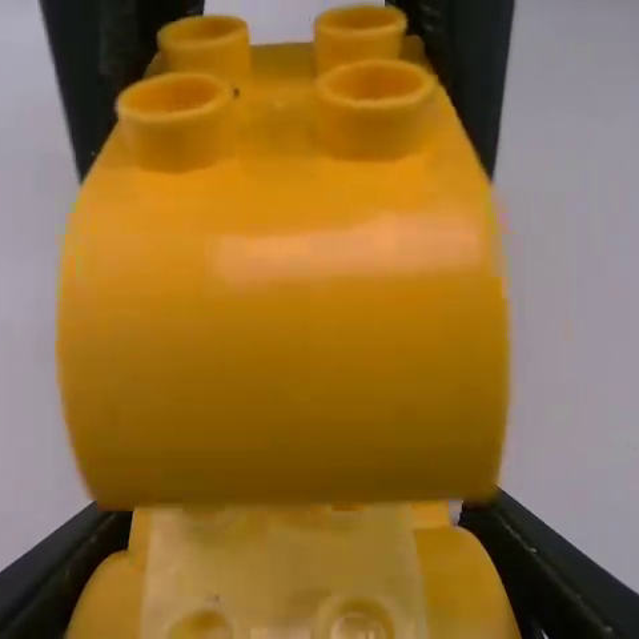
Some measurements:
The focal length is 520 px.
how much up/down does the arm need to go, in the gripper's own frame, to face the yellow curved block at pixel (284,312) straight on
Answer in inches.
Up by 2 inches
